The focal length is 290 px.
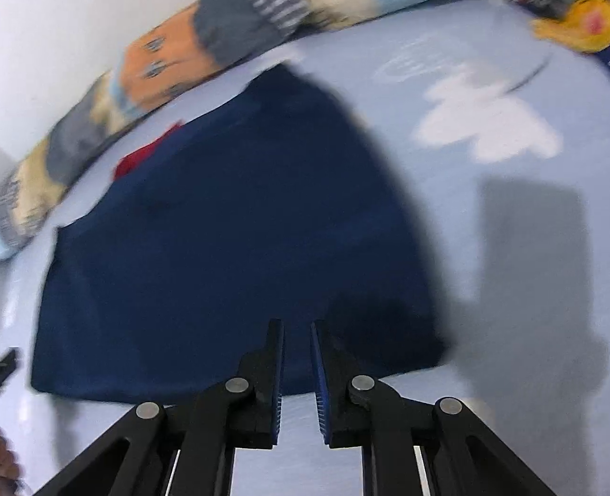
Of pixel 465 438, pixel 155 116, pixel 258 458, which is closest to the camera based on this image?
pixel 465 438

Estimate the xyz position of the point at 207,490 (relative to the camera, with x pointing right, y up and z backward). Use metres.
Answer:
(-0.018, -0.047, -0.039)

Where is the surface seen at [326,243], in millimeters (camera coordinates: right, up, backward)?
(14, 3, -191)

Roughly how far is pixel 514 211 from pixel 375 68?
21.6cm

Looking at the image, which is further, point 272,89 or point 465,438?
point 272,89

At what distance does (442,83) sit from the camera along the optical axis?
0.227 m

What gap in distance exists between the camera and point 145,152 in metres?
0.370

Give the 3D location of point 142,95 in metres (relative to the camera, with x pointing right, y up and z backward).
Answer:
(-0.288, 0.276, -0.412)

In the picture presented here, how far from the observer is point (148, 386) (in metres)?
0.201

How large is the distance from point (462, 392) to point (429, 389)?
20 millimetres

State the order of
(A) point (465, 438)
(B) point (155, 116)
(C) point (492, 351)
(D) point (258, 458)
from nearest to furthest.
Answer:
1. (A) point (465, 438)
2. (C) point (492, 351)
3. (D) point (258, 458)
4. (B) point (155, 116)

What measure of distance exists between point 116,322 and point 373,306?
25.1cm

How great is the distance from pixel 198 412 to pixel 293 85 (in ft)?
0.977

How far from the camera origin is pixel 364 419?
0.219ft

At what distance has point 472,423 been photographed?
0.056m

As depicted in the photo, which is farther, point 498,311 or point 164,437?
point 498,311

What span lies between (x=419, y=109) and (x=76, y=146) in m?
0.622

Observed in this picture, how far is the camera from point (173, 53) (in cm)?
36.6

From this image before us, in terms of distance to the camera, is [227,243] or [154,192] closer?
[227,243]

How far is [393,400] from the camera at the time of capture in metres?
0.069

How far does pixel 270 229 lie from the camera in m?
0.215

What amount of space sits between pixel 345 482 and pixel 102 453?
153 millimetres

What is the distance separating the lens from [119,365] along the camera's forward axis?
22.4 cm
